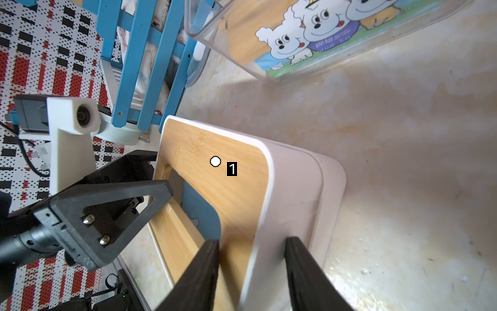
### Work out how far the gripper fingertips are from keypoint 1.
5.4 centimetres

